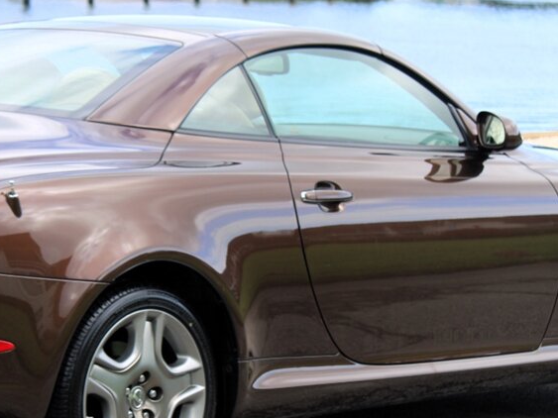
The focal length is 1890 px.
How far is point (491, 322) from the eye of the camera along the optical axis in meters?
6.54

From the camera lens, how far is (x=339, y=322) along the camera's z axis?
6.01 metres

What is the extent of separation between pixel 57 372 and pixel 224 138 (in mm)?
1107

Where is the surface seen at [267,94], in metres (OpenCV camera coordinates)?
(-0.04, -0.37, 6.17)

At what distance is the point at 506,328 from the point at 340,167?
94 cm

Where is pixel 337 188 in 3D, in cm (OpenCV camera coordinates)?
(19, -6, 604)

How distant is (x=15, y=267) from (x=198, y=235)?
0.66 meters

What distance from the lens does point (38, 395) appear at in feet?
16.7

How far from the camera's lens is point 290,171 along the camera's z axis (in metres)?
5.95

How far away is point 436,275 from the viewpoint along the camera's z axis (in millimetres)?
6286

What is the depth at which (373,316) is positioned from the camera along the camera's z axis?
241 inches

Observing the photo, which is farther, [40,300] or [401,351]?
[401,351]

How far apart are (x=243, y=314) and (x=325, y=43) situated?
118 centimetres

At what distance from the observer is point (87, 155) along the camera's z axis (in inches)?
216

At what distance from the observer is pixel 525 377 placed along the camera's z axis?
6754 mm

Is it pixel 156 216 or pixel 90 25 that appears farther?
pixel 90 25

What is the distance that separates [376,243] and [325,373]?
17.9 inches

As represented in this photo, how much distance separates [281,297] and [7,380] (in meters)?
1.07

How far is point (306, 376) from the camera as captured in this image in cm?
591

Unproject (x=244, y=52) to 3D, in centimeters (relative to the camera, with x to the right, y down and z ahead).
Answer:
(-11, -51, 614)
